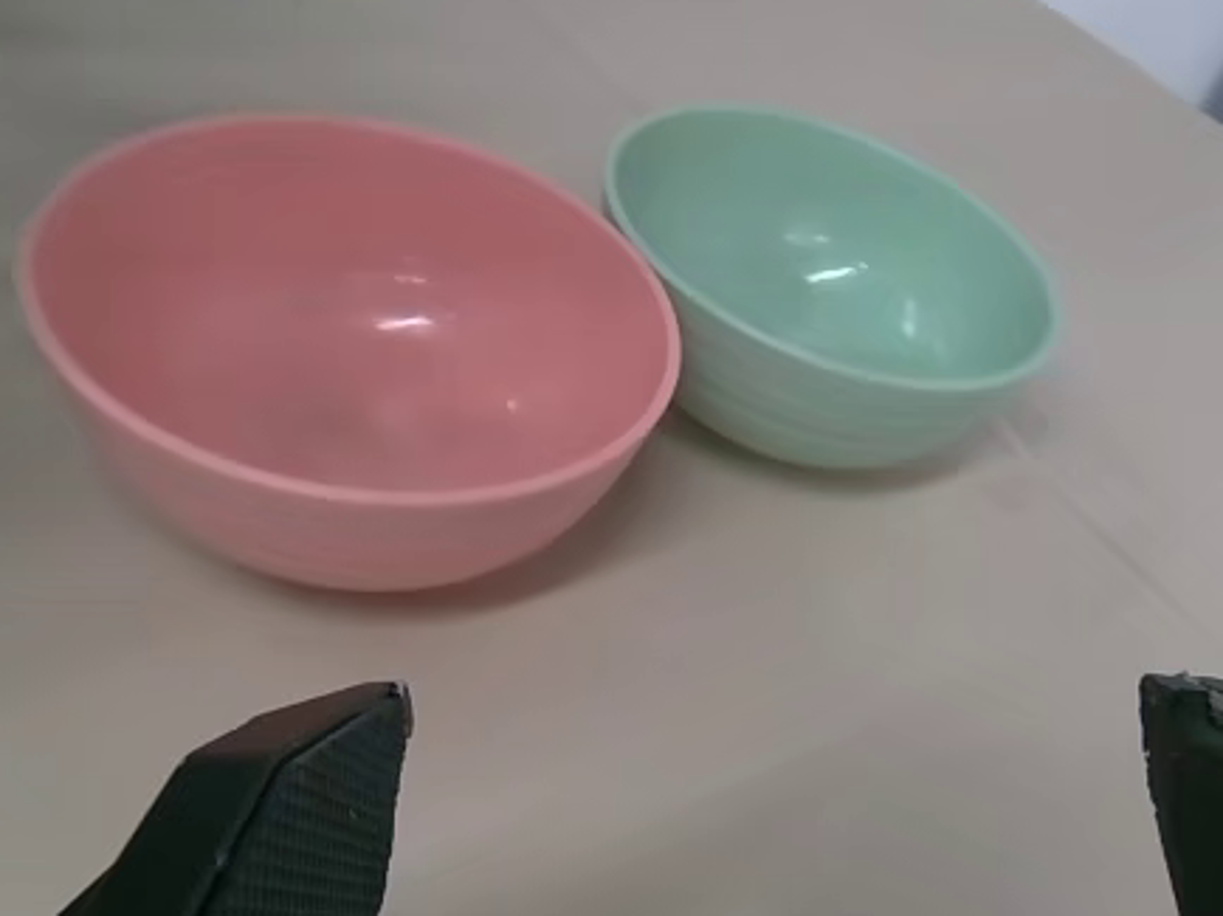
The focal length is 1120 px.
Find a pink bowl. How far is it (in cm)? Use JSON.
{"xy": [353, 345], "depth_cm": 29.6}
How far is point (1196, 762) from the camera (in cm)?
8.9
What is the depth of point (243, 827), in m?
0.07
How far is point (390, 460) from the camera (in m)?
0.28
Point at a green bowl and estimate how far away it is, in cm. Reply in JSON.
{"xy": [829, 274], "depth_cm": 37.8}
